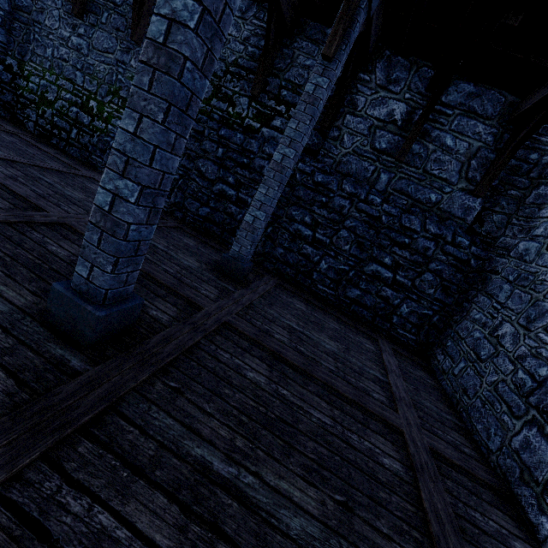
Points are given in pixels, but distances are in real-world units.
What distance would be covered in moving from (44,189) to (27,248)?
2.75 m

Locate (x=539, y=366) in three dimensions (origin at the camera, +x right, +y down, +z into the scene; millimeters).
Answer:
(3652, 1280, 3775)

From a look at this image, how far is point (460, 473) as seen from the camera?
10.4 feet

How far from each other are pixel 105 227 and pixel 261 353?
2.29 metres

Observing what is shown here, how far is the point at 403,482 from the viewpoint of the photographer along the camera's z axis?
2641 mm

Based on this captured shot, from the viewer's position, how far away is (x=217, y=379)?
8.96ft

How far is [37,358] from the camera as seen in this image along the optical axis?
6.75 feet

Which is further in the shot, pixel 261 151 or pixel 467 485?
pixel 261 151

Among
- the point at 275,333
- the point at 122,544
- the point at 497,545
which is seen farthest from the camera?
the point at 275,333

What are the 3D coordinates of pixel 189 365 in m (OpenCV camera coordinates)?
(-0.84, 0.91, 2.74)

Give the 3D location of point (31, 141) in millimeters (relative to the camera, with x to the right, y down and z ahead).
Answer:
(-7164, -3904, 8086)

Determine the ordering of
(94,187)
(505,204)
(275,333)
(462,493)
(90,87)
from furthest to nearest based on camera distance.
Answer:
(90,87), (94,187), (505,204), (275,333), (462,493)

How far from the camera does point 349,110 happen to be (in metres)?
6.77

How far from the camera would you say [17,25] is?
8.92 m

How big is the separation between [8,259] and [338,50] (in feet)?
17.9

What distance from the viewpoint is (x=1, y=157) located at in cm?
565

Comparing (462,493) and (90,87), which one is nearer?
(462,493)

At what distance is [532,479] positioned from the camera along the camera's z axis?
3.12 metres

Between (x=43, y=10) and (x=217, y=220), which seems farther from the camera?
(x=43, y=10)

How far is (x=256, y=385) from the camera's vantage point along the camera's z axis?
2.93 m

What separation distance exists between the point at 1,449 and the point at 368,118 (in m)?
8.00

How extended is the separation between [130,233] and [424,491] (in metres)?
3.55

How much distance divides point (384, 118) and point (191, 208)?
5.46m
